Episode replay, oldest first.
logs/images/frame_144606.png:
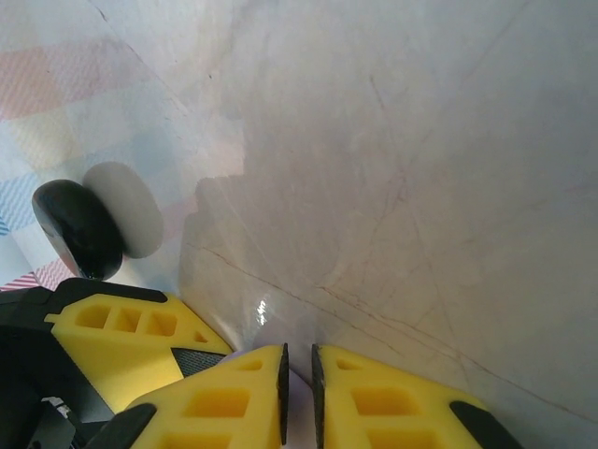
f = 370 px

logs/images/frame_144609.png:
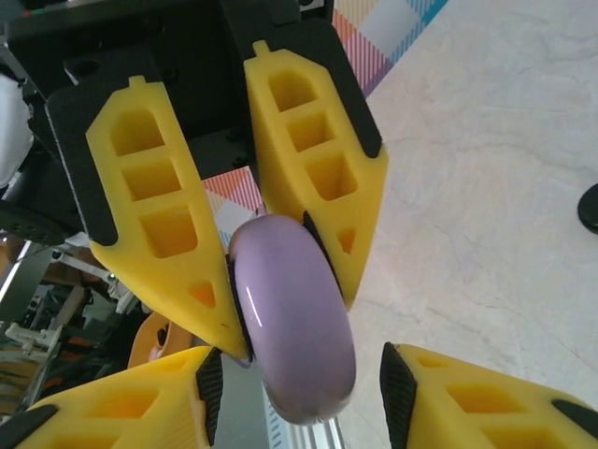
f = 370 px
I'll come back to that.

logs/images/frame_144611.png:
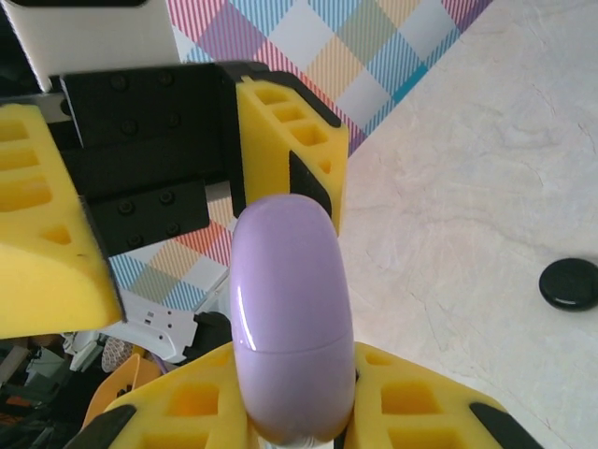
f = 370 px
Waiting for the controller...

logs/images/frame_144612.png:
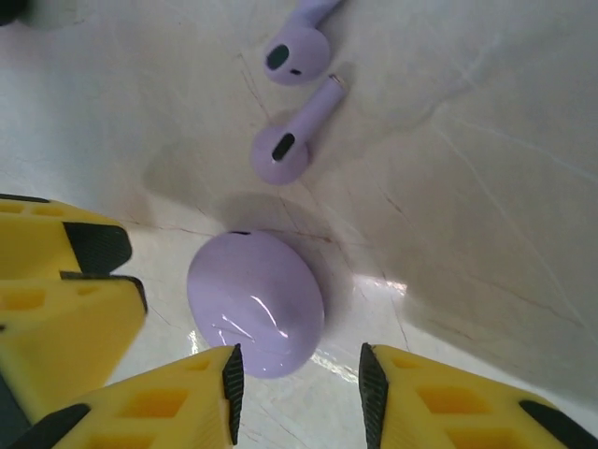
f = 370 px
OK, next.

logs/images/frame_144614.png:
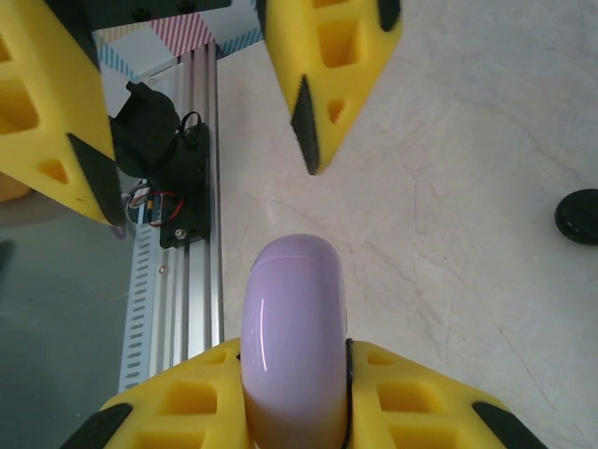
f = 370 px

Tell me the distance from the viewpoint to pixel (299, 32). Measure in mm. Around 83 mm
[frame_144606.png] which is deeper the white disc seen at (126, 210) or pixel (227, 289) The white disc seen at (126, 210)
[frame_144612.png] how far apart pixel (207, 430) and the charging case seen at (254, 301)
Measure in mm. Around 46 mm
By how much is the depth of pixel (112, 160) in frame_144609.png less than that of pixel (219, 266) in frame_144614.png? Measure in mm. 352 mm
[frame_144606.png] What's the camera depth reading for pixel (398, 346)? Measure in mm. Around 72 mm
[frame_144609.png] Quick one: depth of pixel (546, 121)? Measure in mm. Around 378 mm
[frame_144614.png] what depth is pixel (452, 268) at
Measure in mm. Around 333 mm
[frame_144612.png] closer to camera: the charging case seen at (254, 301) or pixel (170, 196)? The charging case seen at (254, 301)
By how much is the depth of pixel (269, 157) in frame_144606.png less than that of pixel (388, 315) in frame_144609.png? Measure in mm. 370 mm
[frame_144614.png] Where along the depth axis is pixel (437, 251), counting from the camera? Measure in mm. Around 345 mm
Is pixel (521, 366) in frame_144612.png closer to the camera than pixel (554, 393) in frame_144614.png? Yes
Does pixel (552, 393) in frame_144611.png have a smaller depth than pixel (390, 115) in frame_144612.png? No
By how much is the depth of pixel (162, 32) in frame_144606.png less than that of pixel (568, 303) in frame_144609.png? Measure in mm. 224 mm
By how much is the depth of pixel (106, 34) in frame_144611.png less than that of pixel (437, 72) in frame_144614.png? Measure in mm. 319 mm
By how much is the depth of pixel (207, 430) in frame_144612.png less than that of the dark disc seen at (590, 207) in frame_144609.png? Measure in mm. 234 mm
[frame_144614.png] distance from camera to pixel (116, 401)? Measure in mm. Around 64 mm
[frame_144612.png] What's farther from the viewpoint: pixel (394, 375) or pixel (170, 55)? Pixel (170, 55)
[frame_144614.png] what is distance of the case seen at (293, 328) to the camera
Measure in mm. Around 65 mm
